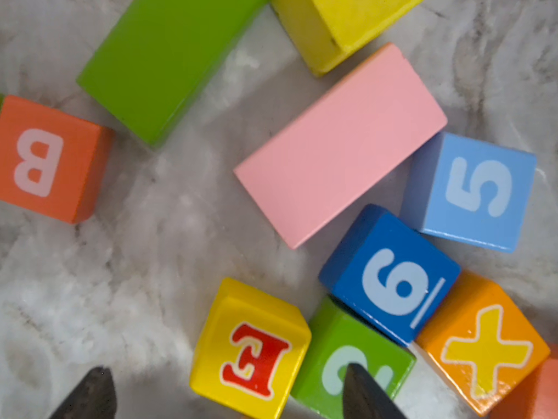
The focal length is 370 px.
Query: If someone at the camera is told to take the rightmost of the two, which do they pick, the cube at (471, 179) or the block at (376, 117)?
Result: the cube
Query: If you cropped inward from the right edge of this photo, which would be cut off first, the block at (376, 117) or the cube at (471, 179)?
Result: the cube
